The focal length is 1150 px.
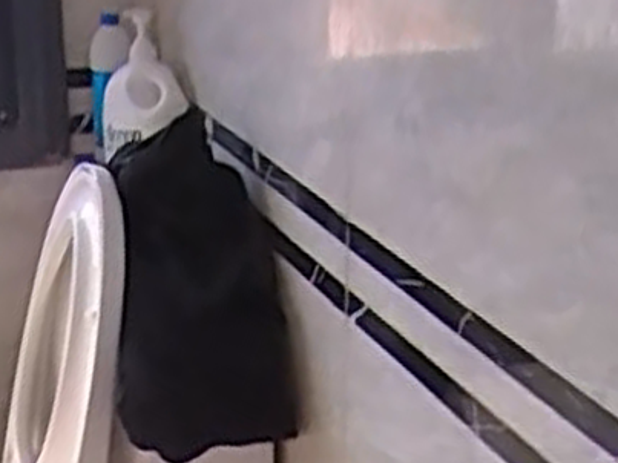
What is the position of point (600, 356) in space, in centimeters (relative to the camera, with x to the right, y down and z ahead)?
(18.6, 8.0, 73.1)

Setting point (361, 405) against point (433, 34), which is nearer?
point (433, 34)

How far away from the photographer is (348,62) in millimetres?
1101

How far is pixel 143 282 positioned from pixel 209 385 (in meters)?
0.136

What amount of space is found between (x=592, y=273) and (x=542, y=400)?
12.7cm

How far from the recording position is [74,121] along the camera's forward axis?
1737 mm

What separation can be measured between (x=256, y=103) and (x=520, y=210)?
1.908 ft

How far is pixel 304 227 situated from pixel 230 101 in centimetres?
25.1

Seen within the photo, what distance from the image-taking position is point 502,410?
865 mm

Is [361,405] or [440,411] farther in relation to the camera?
[361,405]

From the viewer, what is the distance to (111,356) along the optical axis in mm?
1242

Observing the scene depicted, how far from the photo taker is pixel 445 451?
956 millimetres

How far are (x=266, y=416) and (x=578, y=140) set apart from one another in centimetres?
67.6

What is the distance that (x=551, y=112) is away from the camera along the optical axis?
0.759 m

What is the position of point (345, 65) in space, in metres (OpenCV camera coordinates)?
(0.035, -0.160, 1.105)

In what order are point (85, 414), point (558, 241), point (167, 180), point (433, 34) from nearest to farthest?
point (558, 241) < point (433, 34) < point (85, 414) < point (167, 180)

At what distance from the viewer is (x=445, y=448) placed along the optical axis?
3.134 feet

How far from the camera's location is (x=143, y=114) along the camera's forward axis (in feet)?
4.927

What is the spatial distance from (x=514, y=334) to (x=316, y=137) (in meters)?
0.370

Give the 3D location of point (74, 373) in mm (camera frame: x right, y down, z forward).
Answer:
(-257, 155, 1285)

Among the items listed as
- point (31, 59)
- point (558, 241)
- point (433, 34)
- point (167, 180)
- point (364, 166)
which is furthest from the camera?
point (31, 59)

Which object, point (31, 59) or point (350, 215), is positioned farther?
point (31, 59)

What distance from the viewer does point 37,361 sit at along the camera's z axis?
1407mm
